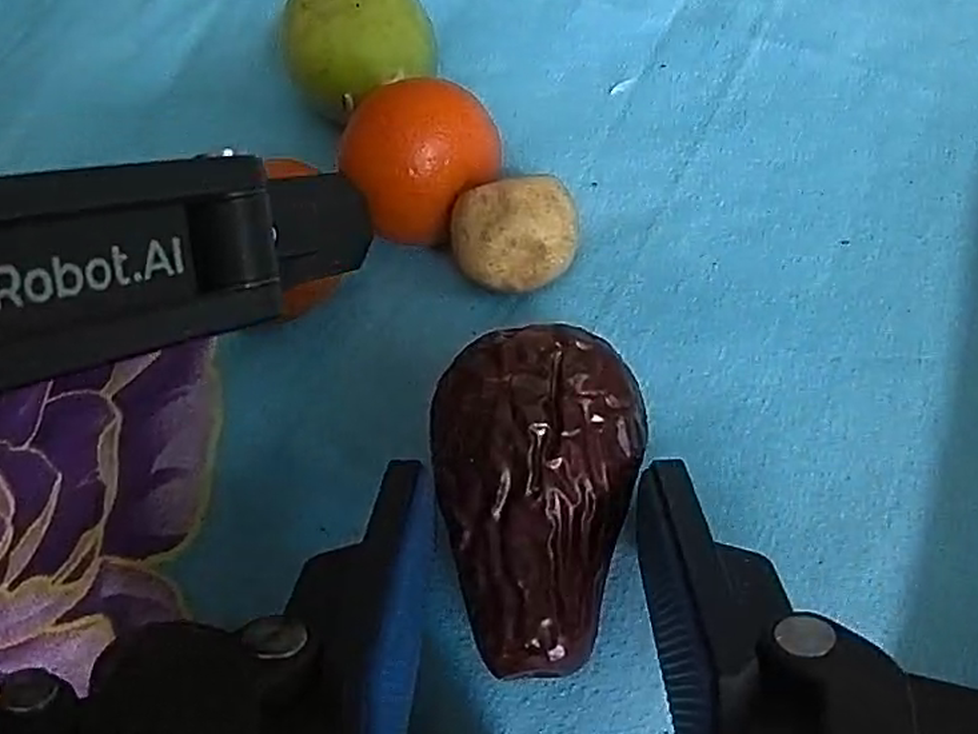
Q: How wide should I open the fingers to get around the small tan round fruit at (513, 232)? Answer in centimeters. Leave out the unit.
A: 2.4
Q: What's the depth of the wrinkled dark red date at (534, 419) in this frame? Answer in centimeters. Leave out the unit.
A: 11.7
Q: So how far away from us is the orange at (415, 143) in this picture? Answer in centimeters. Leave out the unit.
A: 16.1
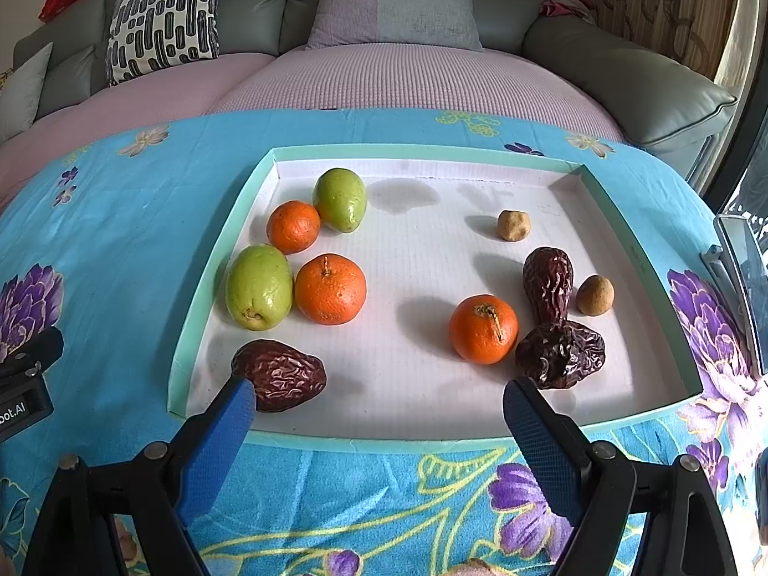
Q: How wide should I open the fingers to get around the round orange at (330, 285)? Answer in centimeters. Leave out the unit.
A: 3.7
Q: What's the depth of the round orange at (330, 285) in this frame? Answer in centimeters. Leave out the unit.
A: 17.1
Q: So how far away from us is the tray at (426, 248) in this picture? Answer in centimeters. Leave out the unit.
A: 22.9
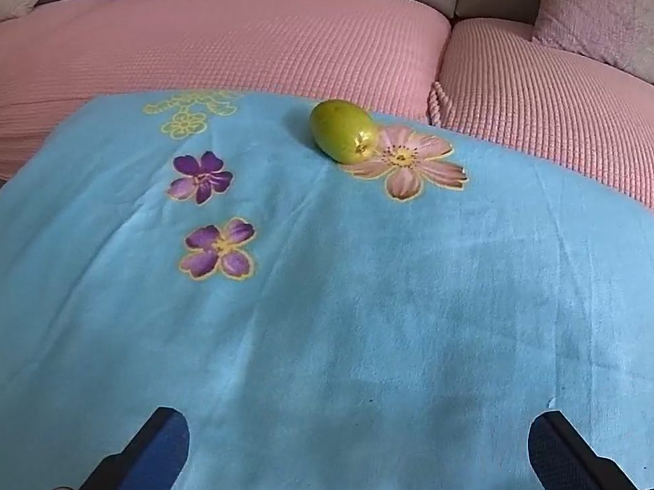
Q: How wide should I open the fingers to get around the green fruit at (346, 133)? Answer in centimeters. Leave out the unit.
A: 4.3
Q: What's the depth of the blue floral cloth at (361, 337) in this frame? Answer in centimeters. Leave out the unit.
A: 18.8
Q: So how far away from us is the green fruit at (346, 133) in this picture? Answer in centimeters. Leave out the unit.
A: 24.7
